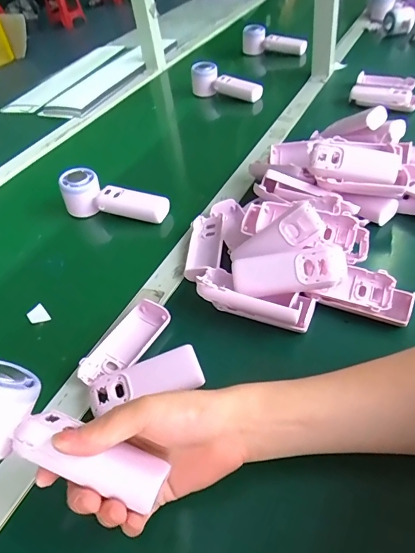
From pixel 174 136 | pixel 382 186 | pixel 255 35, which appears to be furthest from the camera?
pixel 174 136

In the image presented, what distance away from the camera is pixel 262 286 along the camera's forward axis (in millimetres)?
418

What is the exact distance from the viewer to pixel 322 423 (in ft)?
0.984

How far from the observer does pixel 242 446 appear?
0.297m

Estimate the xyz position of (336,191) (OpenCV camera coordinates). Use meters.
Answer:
(0.162, -0.107, 0.508)

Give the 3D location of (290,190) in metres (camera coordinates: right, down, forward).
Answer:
(0.105, -0.110, 0.515)

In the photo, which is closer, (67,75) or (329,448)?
(329,448)

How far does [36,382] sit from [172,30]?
1.325 metres

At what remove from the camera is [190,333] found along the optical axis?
0.446m

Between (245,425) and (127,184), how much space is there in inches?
45.52

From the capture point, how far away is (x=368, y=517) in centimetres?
34.1

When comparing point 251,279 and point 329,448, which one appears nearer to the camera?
point 329,448

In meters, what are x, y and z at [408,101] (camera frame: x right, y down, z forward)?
(0.353, -0.308, 0.711)

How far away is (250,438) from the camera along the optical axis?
0.297 m

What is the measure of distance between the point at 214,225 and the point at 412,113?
475 millimetres

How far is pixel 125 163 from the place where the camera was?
1289mm

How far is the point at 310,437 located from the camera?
0.994ft

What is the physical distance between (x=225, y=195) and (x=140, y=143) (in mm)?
726

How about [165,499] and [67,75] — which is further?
[67,75]

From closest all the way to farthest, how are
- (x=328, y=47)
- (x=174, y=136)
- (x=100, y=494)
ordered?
(x=100, y=494) < (x=328, y=47) < (x=174, y=136)

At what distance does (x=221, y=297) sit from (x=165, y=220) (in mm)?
229

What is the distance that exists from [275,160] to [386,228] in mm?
180

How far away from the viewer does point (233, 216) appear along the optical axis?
55.6 centimetres
